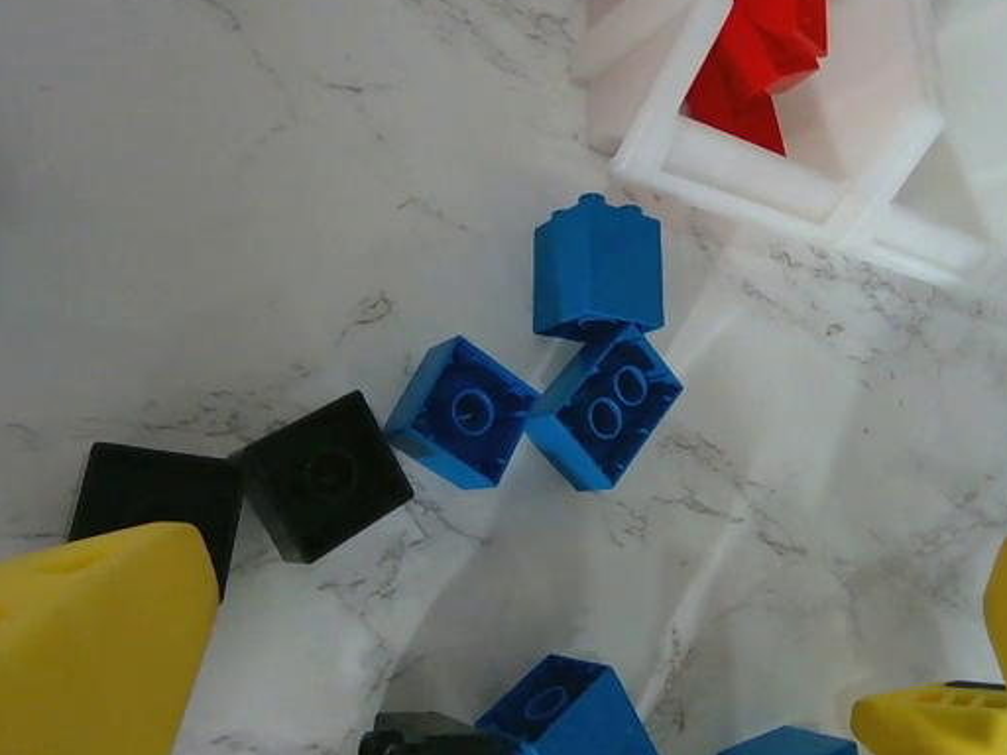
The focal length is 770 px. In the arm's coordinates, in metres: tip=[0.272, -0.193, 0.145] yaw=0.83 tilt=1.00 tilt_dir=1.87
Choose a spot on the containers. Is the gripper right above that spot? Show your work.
Containers: at (752, 185)
Where the gripper would land: (300, 562)
Gap right in the image ≈ 0.144 m
Gap up in the image ≈ 0.139 m
Image right, in the arm's axes = (cos(yaw), sin(yaw)) = (cos(0.83), sin(0.83)) = (0.675, 0.738)
Image up, in the arm's axes = (-sin(yaw), cos(yaw)) = (-0.738, 0.675)
Move = gap right × image right + gap up × image up = 0.144 × (0.675, 0.738) + 0.139 × (-0.738, 0.675) = (-0.005, 0.200) m
Target = tip + move = (0.272, -0.193) + (-0.005, 0.200) = (0.267, 0.007) m
Distance to move = √((-0.005)² + 0.200²) = 0.200 m
Lined up (within 0.02 m)? 0.200 ≥ 0.02, so no
